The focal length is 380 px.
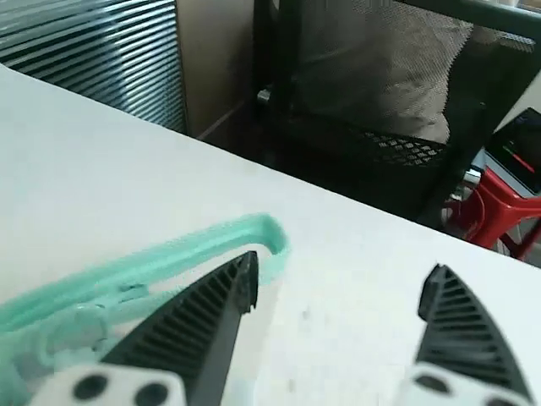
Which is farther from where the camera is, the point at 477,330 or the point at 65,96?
the point at 65,96

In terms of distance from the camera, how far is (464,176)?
728 millimetres

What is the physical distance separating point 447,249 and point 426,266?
5.1 cm

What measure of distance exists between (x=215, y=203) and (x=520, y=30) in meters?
0.495

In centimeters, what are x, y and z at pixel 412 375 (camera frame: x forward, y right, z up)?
(8.2, 2.8, -3.7)

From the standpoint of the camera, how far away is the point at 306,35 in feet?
2.231

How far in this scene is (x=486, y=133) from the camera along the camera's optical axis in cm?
66.1

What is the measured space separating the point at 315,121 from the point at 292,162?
0.115 metres

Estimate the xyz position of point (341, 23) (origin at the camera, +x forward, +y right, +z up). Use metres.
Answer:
(0.647, 0.105, 0.305)

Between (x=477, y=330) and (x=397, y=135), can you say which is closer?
(x=477, y=330)

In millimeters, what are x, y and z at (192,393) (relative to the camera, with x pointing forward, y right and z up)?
(77, -18, -38)

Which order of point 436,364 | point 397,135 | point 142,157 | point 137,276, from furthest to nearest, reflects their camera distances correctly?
1. point 397,135
2. point 142,157
3. point 137,276
4. point 436,364

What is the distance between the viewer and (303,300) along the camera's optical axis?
0.390m

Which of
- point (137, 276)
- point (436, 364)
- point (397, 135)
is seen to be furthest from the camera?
point (397, 135)

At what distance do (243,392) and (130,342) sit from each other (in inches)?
10.31

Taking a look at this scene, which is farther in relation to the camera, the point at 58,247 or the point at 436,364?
the point at 58,247

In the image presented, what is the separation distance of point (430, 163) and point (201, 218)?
495 mm

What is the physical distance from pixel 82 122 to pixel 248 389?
1.360 feet

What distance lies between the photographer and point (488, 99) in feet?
2.069

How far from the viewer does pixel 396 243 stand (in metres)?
0.474

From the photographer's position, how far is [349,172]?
0.807 m

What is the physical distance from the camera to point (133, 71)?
1018 mm

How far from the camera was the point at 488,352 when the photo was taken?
90 mm
